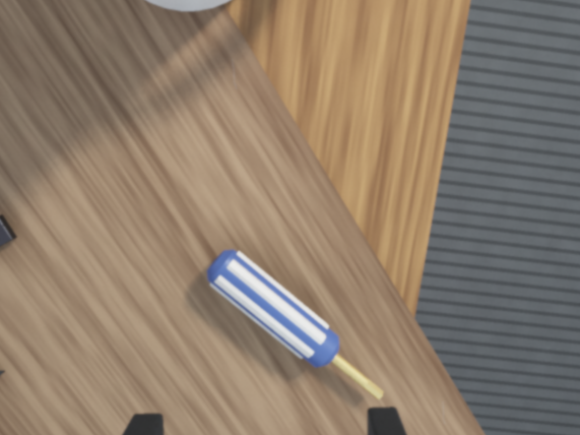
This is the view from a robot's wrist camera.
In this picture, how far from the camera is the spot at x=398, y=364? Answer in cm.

23

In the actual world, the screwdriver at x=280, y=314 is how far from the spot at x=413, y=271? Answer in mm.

66

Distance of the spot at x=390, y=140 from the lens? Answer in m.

0.21

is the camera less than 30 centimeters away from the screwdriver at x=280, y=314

yes

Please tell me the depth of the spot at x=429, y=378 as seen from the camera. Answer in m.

0.24

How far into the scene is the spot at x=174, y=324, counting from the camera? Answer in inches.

9

